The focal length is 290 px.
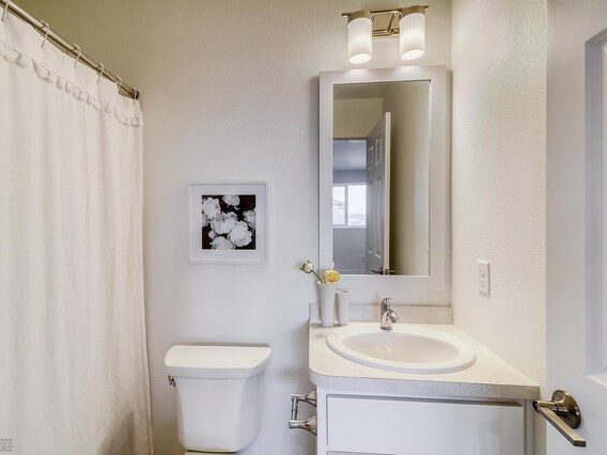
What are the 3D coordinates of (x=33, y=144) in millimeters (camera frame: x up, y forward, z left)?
(254, 852, 830)

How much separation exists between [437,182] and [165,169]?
131cm

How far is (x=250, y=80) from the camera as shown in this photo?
1391 mm

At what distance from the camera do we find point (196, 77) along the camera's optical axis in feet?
4.61

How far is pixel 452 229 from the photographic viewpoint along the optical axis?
4.40 feet

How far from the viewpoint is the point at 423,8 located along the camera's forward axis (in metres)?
1.24

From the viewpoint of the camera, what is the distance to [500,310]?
982 mm

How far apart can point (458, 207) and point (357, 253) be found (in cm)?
48

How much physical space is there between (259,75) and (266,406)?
1594 mm

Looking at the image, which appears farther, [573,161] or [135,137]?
[135,137]

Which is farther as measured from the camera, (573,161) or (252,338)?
(252,338)

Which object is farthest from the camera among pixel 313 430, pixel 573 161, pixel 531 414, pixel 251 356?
pixel 251 356

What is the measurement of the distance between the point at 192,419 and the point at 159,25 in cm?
183

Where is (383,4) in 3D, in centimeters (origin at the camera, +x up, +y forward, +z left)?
(102, 135, -36)

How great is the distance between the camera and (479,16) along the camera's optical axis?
111cm

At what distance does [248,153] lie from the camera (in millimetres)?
1396

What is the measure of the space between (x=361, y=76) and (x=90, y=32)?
4.54 ft

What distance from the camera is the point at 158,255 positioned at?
142 centimetres

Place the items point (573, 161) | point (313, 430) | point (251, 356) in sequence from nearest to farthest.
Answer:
1. point (573, 161)
2. point (313, 430)
3. point (251, 356)

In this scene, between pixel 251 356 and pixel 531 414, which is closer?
pixel 531 414

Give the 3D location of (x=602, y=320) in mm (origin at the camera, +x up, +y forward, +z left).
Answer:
(-166, 535, -528)

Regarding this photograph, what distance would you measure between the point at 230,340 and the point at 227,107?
1.14 meters

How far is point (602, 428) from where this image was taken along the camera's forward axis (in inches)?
20.7
